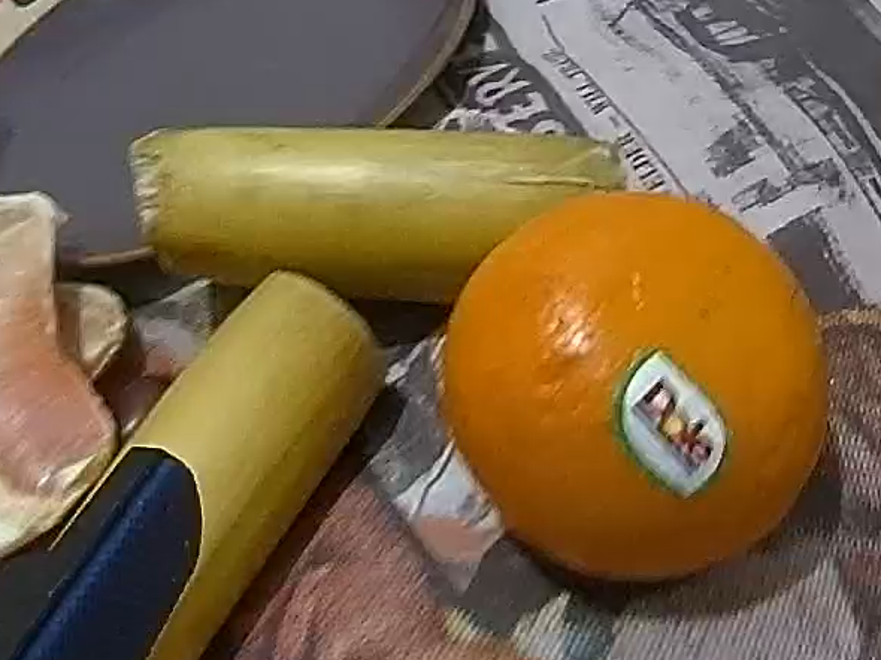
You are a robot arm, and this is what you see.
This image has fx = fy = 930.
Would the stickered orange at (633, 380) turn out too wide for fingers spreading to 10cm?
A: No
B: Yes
A: No

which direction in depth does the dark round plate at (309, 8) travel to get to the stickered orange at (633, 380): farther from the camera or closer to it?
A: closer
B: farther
A: closer

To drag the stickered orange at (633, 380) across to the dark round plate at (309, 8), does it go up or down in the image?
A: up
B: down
A: up

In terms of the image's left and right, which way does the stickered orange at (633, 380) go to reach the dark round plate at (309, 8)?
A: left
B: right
A: left

